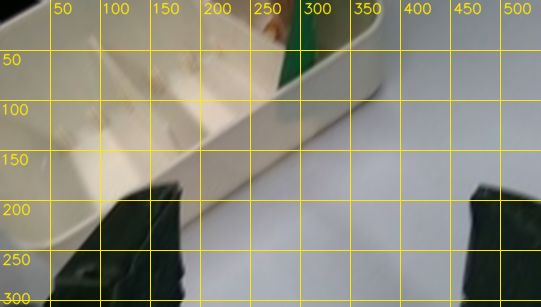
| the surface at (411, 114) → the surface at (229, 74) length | 0.135 m. |
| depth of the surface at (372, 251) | 0.250 m. |
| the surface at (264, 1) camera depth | 0.398 m. |
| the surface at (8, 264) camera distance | 0.316 m. |
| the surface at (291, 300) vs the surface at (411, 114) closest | The surface at (291, 300). |
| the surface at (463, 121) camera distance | 0.288 m. |
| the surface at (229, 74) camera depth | 0.377 m. |
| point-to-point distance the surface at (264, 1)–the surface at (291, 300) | 0.237 m. |
